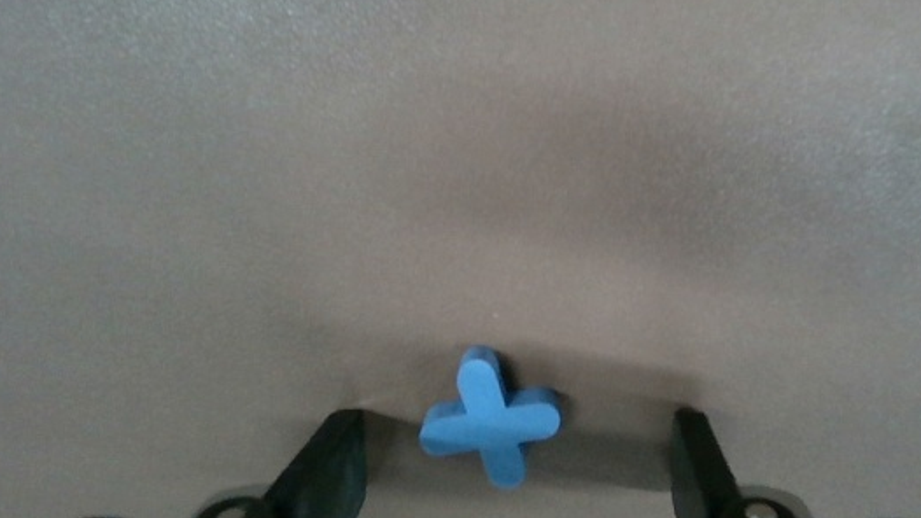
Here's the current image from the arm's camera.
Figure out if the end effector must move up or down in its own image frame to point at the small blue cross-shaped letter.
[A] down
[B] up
B
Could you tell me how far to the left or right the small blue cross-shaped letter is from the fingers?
Left: 0.4 cm
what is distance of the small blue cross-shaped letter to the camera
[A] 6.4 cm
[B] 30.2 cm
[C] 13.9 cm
C
